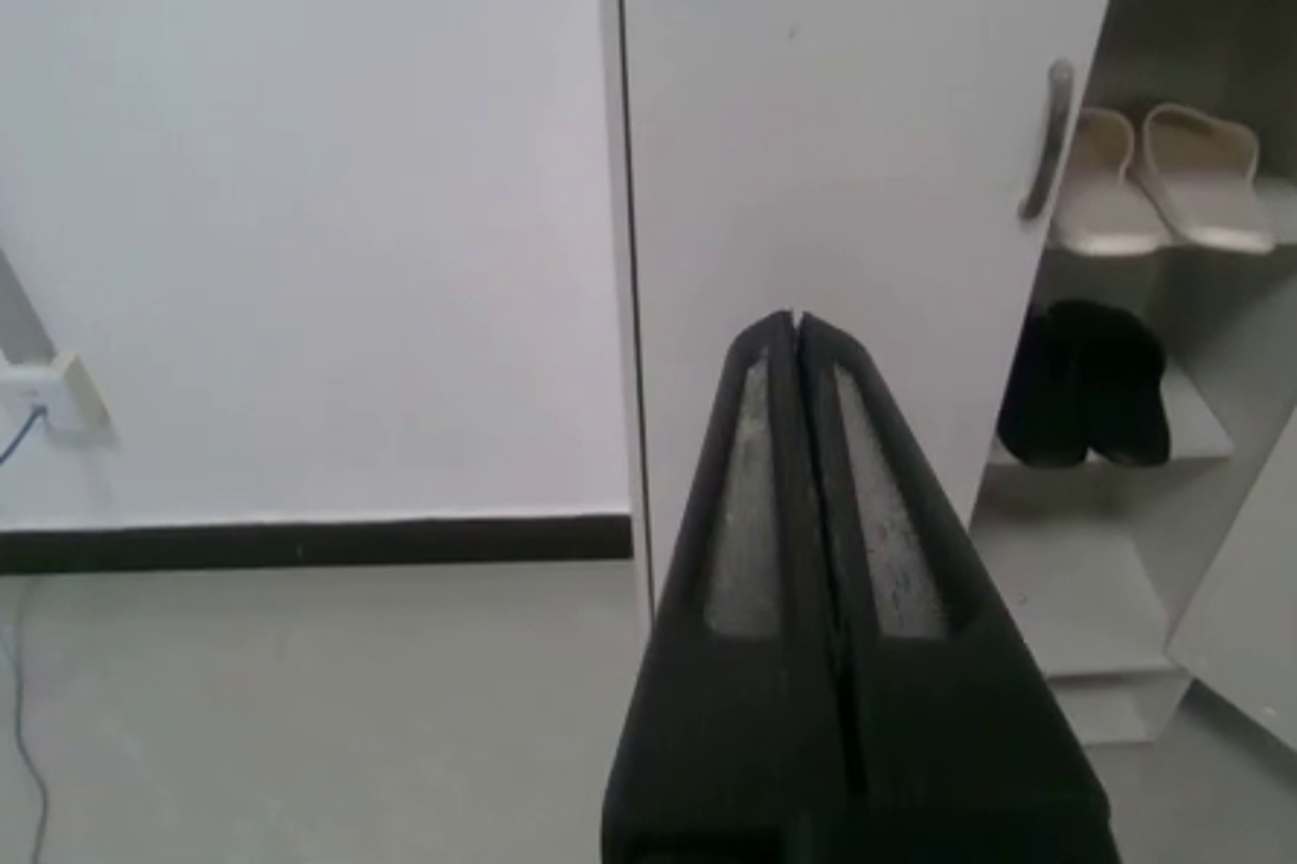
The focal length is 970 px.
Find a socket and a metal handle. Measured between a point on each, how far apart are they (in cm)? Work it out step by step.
Socket: at (53, 388), depth ≈ 91.4 cm
Metal handle: at (1033, 202), depth ≈ 54.7 cm
Offset in the image plane ≈ 82.5 cm
Depth offset = 91.4 − 54.7 = 36.7 cm
Straight-line distance = √(offset in the image plane² + depth offset²) = √(82.5² + 36.7²) = 90.3 cm
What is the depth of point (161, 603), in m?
1.083
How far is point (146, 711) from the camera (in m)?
0.997
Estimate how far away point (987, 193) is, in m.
0.548
